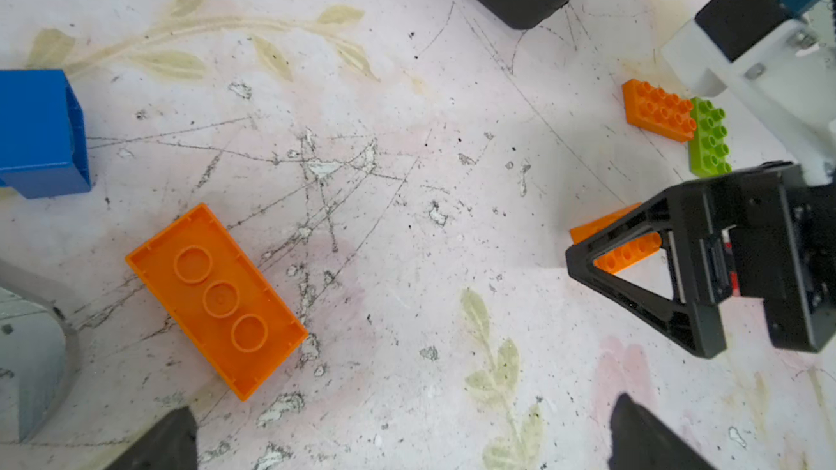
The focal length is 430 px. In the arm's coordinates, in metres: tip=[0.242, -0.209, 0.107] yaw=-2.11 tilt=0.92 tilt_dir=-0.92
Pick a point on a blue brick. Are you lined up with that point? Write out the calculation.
Blue brick: at (34, 153)
Spot straight below the gripper: (304, 401)
Gap right in the picture: about -0.097 m
Gap up in the picture: about 0.070 m
Picture right, in the arm's axes = (cos(yaw), sin(yaw)) = (cos(-2.11), sin(-2.11)) = (-0.513, -0.858)
Picture up, in the arm's axes = (-sin(yaw), cos(yaw)) = (0.858, -0.513)
Move = gap right * picture right + gap up * picture up = -0.097 * (-0.513, -0.858) + 0.070 * (0.858, -0.513) = (0.110, 0.047) m
Target = tip + move = (0.242, -0.209) + (0.110, 0.047) = (0.352, -0.162) m
Length of the move = sqrt(0.110^2 + 0.047^2) = 0.120 m
Lined up (within 0.02 m)? 0.120 >= 0.02, so no
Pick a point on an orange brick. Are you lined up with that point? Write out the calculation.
Orange brick: at (191, 265)
Spot straight below the gripper: (304, 401)
Gap right in the picture: about -0.049 m
Gap up in the picture: about 0.045 m
Picture right, in the arm's axes = (cos(yaw), sin(yaw)) = (cos(-2.11), sin(-2.11)) = (-0.513, -0.858)
Picture up, in the arm's axes = (-sin(yaw), cos(yaw)) = (0.858, -0.513)
Move = gap right * picture right + gap up * picture up = -0.049 * (-0.513, -0.858) + 0.045 * (0.858, -0.513) = (0.064, 0.019) m
Target = tip + move = (0.242, -0.209) + (0.064, 0.019) = (0.306, -0.190) m
Length of the move = sqrt(0.064^2 + 0.019^2) = 0.067 m
Lined up (within 0.02 m)? 0.067 >= 0.02, so no
